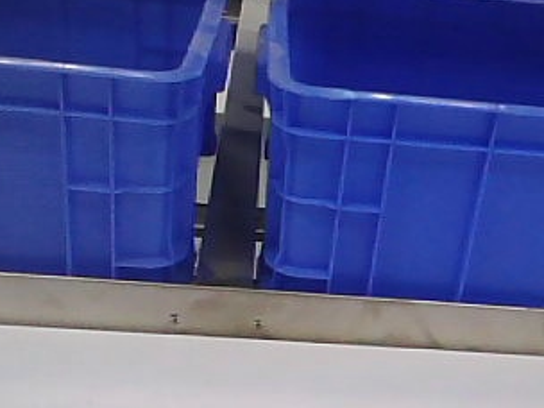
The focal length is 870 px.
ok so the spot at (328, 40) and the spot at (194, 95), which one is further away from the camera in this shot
the spot at (328, 40)
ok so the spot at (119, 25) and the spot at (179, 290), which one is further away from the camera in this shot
the spot at (119, 25)
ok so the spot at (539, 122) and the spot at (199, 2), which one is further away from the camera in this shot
the spot at (199, 2)
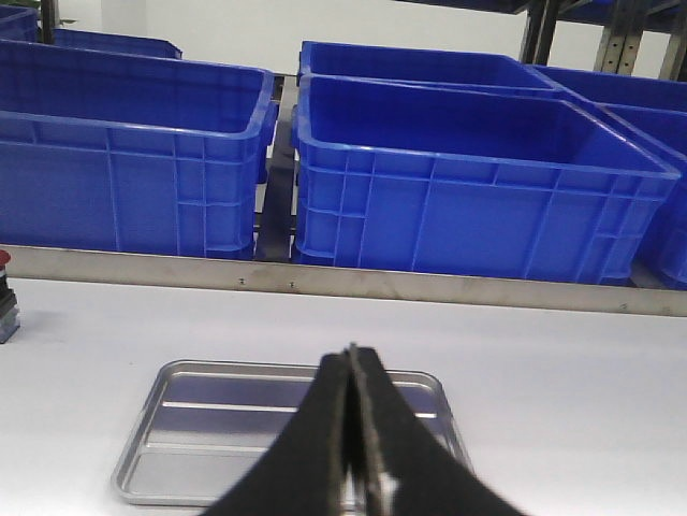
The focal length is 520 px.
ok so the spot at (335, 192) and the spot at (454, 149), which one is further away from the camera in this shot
the spot at (454, 149)
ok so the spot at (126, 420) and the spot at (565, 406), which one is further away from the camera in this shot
the spot at (565, 406)
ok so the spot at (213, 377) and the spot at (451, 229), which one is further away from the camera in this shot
the spot at (451, 229)
